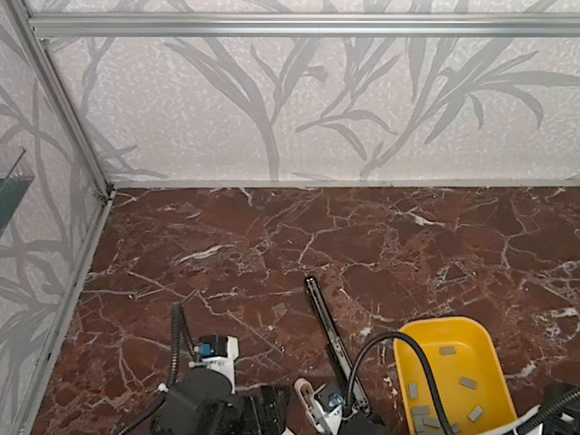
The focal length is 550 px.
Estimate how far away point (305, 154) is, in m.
1.223
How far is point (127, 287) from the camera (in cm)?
106.7
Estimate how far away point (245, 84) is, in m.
1.080
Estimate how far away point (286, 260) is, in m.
1.106
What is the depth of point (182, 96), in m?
1.100
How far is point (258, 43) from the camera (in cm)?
101.7
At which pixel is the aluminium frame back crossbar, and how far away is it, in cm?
(323, 24), 98.2 cm
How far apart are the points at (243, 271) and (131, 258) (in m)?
0.230
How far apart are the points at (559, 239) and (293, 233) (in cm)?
55.7
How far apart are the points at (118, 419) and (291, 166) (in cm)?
62.5
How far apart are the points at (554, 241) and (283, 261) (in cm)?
56.4
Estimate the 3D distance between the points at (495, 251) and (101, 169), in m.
0.869
